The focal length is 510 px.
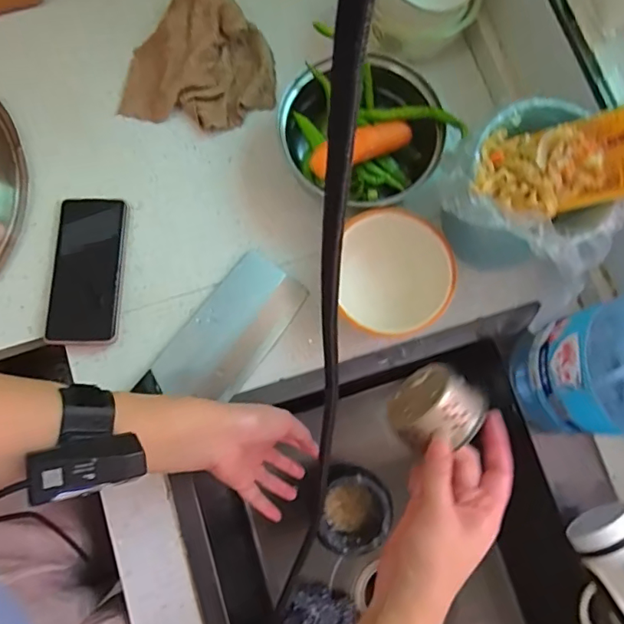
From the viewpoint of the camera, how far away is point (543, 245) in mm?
437

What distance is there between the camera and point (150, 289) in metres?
0.565

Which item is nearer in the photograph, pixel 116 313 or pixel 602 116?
pixel 602 116

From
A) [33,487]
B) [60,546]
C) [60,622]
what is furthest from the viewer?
[60,546]

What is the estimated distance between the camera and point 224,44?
1.978ft

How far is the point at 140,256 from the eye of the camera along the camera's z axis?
1.888 feet

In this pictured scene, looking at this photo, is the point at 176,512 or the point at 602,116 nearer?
the point at 602,116

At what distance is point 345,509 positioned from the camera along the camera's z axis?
0.666 metres

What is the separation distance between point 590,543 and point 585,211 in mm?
302

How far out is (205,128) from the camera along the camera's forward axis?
59.9 centimetres

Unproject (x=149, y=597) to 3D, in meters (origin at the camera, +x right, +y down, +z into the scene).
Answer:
(-0.165, 0.288, 0.516)

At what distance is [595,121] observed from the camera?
43.3 centimetres

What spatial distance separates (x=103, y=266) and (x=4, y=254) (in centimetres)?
12.4

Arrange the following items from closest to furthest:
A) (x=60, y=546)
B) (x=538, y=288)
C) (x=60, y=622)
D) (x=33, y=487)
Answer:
1. (x=33, y=487)
2. (x=60, y=622)
3. (x=60, y=546)
4. (x=538, y=288)

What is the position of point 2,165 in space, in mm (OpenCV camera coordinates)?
(-387, -182, 638)

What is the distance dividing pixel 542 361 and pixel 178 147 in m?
0.460

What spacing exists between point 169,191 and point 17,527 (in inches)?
14.66

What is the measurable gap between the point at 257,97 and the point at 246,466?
445 millimetres

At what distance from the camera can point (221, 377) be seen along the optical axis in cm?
54.8

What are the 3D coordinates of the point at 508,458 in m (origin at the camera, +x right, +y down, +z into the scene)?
(0.147, 0.110, 0.382)

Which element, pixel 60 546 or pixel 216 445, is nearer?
pixel 216 445

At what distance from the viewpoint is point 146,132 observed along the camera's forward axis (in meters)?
0.606

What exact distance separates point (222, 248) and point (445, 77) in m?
0.380
